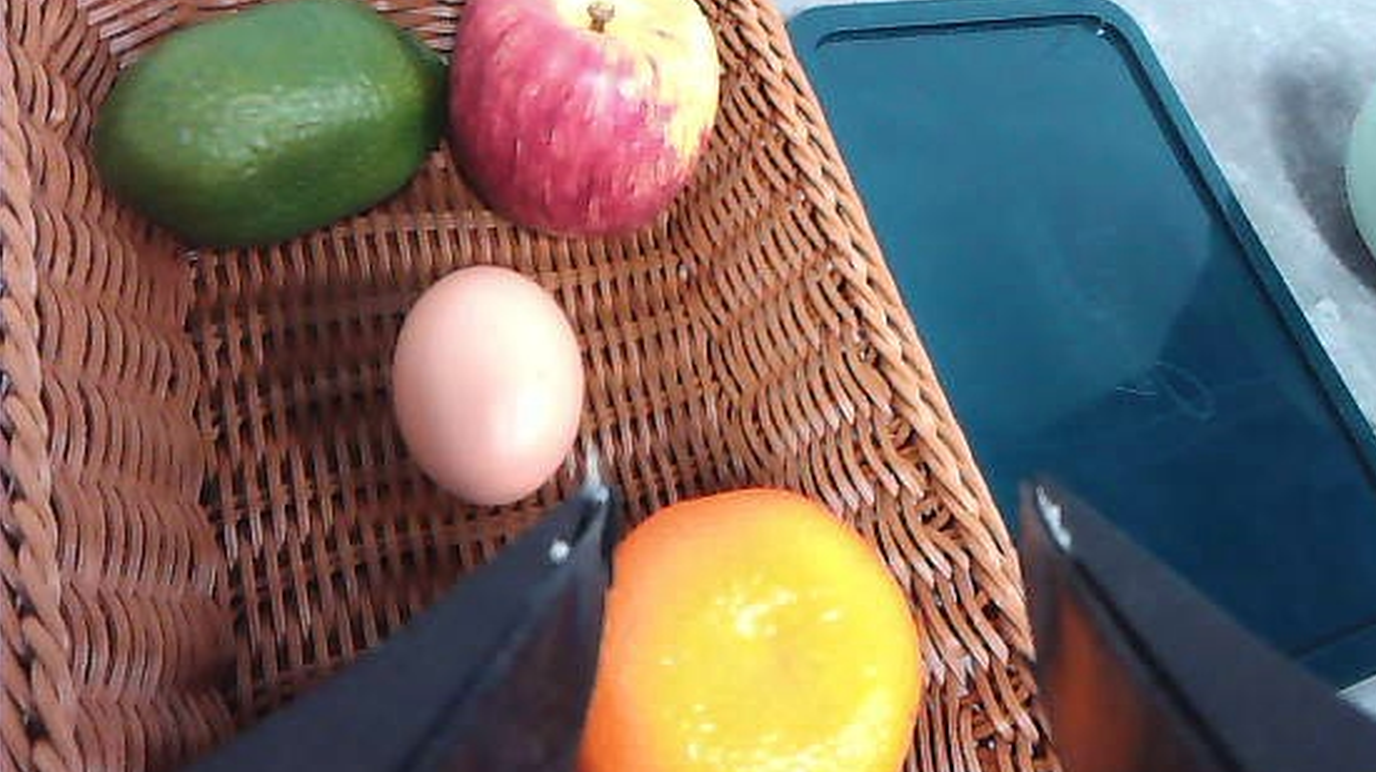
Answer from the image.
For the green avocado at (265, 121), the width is 5.5 cm.
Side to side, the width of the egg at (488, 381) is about 4.3 cm.
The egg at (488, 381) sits 26.2 cm from the camera.
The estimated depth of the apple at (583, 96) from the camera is 27.9 cm.
